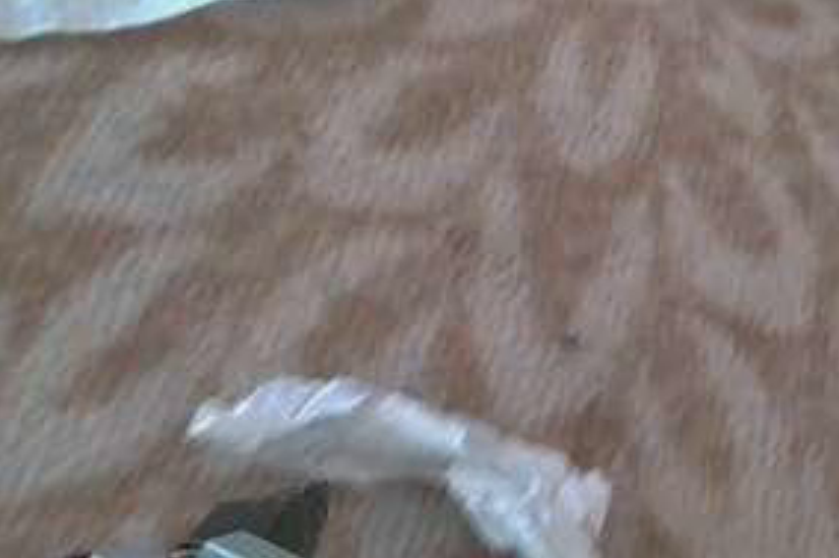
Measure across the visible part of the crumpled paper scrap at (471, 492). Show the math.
Actual size ≈ 8.0 cm
Edges: (253, 390), (601, 553)
Size in pixels = √((601 − 253)² + (553 − 390)²) = 384 px
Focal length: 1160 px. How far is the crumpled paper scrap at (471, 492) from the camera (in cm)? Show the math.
Distance from the camera = focal length × actual size / size in pixels = 1160 × 8.0 / 384 = 24.2 cm
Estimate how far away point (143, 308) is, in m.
0.245
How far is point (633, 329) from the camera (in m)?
0.271
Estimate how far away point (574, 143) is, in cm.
29.1
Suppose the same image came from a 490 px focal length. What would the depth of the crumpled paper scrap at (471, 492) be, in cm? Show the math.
Distance from the camera = focal length × actual size / size in pixels = 490 × 8.0 / 384 = 10.2 cm
